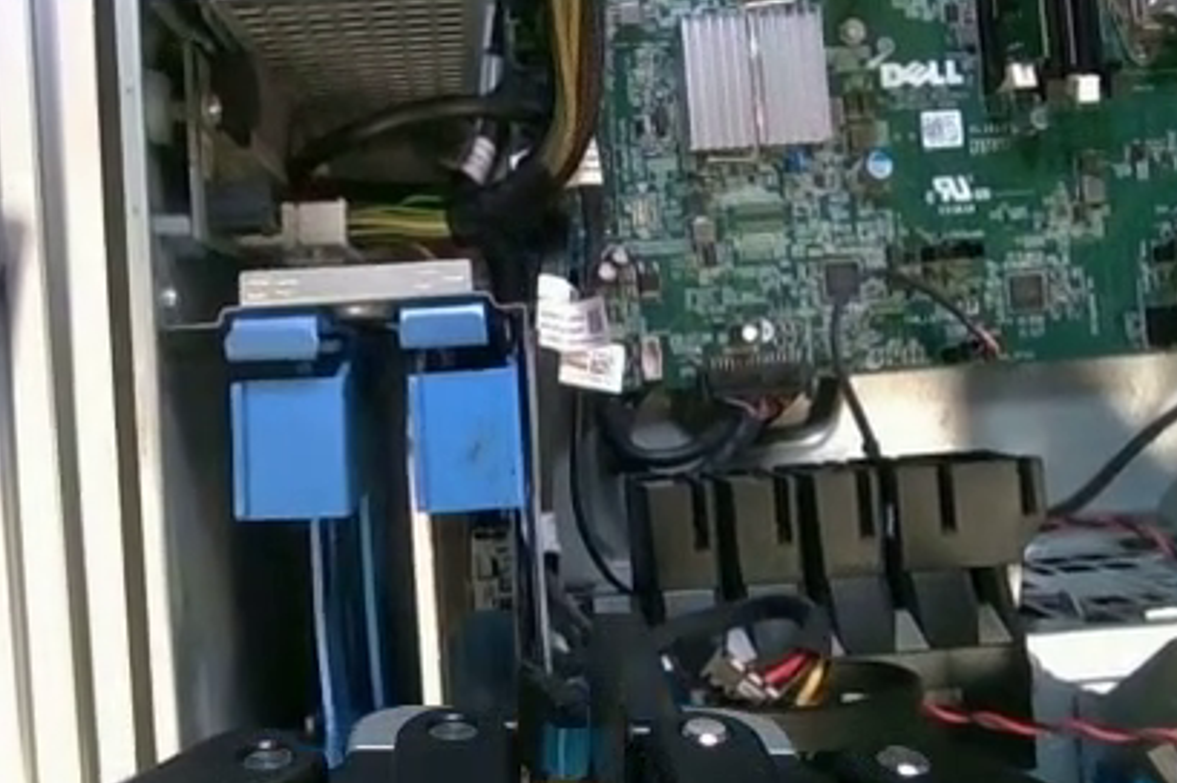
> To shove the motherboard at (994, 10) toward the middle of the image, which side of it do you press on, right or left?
right
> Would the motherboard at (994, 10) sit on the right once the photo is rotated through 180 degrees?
no
